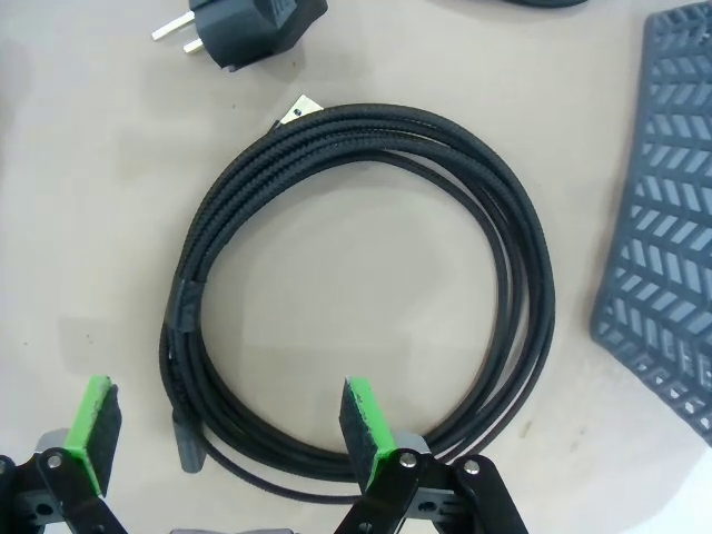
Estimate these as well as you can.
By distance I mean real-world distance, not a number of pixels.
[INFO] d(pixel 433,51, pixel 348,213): 6.9 cm.
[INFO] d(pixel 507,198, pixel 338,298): 7.7 cm.
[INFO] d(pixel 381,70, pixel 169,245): 11.9 cm.
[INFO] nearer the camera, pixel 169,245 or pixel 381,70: Pixel 381,70.
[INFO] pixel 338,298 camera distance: 16.5 cm.
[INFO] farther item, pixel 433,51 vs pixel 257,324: Pixel 257,324.
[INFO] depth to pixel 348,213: 15.4 cm.
